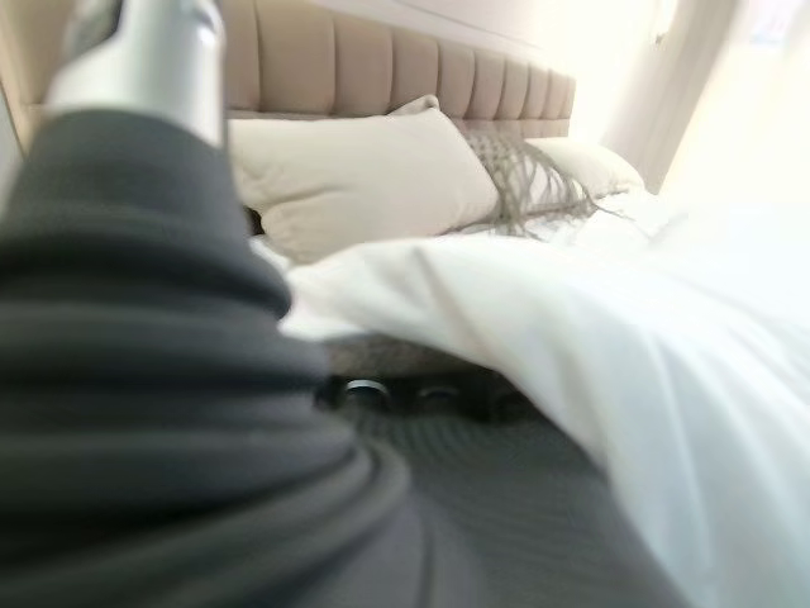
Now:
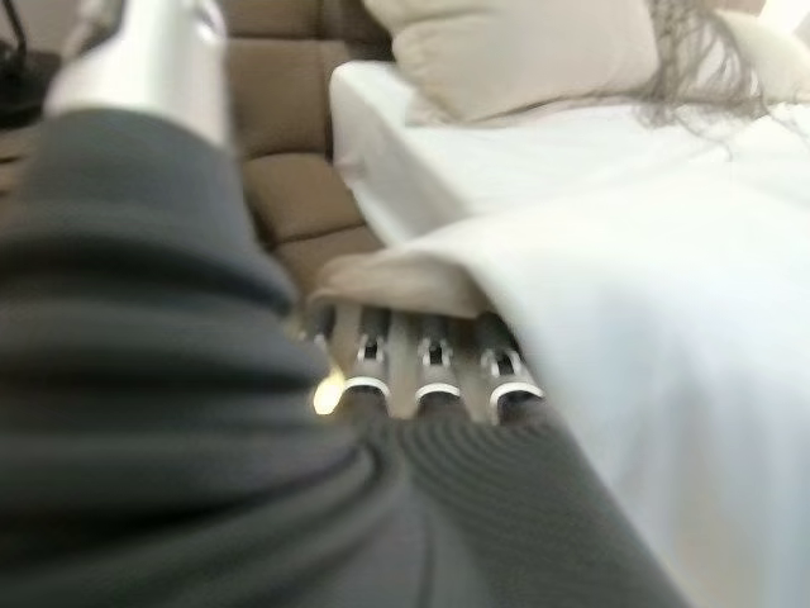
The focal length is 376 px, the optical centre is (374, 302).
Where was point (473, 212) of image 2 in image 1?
hidden
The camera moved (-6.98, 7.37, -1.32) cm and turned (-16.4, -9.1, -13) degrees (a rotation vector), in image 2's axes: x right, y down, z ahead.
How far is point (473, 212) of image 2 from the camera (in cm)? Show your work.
In image 1: hidden, so can't triangulate
Depth by eye ≈ 47.3 cm
